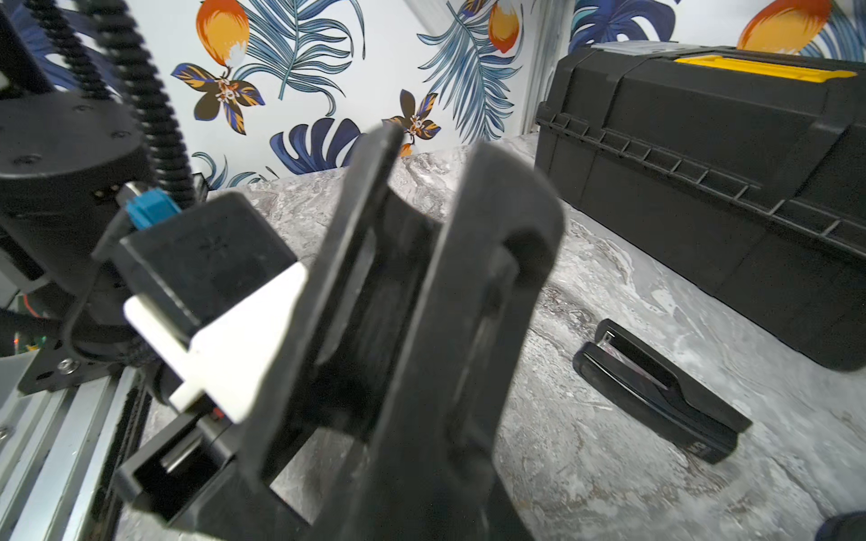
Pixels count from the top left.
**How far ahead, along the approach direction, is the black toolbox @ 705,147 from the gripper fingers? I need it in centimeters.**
25.1

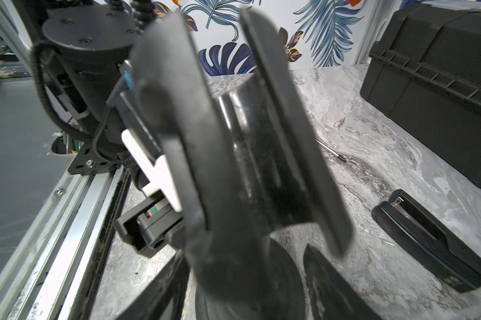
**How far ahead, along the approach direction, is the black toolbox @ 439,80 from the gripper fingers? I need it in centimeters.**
26.2

